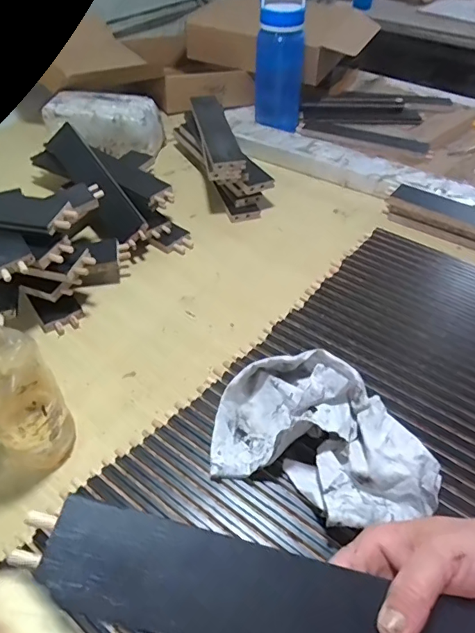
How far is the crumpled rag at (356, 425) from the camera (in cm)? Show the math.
Endpoints: (209, 464), (439, 464)
Actual span ≈ 21.5 cm
Span in pixels = 439 − 209 = 230 px
Focal length ≈ 470 px
Distance = focal length × actual span ÷ span in pixels = 470 × 21.5 ÷ 230 = 43.9 cm
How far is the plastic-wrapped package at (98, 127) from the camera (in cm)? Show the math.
Endpoints: (42, 119), (164, 129)
Actual span ≈ 25.1 cm
Span in pixels = √((164 − 42)² + (129 − 119)²) = 122 px
Distance = focal length × actual span ÷ span in pixels = 470 × 25.1 ÷ 122 = 96.7 cm
